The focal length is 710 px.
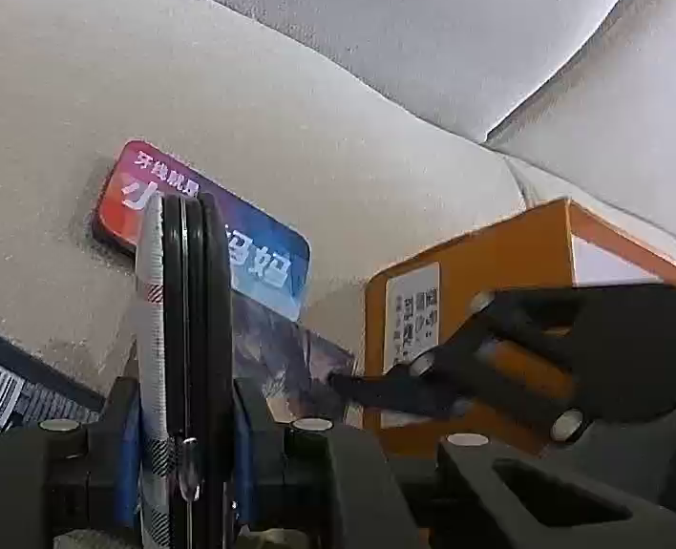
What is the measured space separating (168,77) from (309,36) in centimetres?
12.4

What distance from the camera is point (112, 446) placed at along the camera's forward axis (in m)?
0.104

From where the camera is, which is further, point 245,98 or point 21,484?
point 245,98

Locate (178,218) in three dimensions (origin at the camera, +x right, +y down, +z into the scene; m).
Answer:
(-0.030, -0.011, 0.134)

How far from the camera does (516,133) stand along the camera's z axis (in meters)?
0.517

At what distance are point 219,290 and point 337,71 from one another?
286 millimetres

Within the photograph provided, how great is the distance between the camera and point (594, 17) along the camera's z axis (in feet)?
1.444

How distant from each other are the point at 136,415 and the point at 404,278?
0.209 meters

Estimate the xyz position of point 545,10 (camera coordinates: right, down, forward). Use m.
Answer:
(0.139, -0.166, 0.425)

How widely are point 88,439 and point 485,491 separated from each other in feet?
0.196

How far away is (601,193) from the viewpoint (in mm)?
593

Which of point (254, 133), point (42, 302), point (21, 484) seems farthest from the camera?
point (254, 133)

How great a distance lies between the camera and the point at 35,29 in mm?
259

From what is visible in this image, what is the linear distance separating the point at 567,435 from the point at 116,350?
151mm

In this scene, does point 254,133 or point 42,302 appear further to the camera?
point 254,133

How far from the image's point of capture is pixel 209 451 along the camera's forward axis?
0.419 ft

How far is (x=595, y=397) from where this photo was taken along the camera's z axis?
0.190 metres

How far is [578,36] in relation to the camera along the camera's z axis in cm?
44.9

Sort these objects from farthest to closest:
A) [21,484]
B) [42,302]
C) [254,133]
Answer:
[254,133] > [42,302] > [21,484]

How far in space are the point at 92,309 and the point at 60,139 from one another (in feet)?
0.223

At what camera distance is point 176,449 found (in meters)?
0.126

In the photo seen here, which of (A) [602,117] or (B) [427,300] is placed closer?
(B) [427,300]

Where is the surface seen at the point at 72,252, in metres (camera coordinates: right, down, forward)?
(-0.093, -0.007, 0.240)
